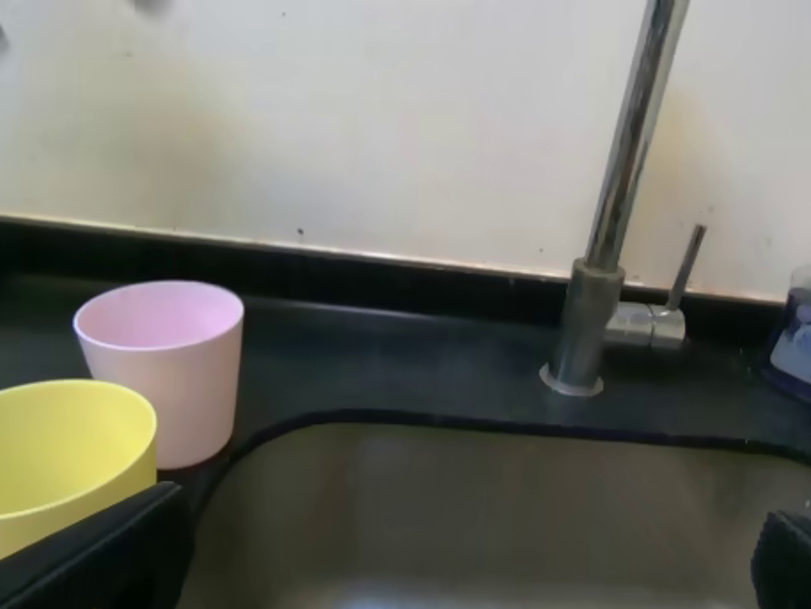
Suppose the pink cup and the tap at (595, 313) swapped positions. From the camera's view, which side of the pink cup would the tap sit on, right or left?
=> left
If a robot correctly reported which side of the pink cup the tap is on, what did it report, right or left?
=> right
